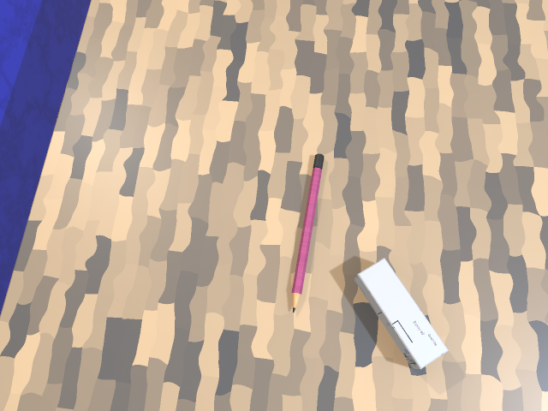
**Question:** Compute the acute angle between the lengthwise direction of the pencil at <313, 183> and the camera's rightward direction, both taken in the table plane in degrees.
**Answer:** 79

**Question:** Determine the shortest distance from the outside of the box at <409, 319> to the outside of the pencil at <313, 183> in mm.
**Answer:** 37

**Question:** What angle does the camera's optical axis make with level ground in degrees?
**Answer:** 71

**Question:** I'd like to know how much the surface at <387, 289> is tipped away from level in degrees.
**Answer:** 0

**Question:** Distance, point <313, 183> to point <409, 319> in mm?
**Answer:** 126

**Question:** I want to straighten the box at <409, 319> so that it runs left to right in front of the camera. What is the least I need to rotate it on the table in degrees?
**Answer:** 59

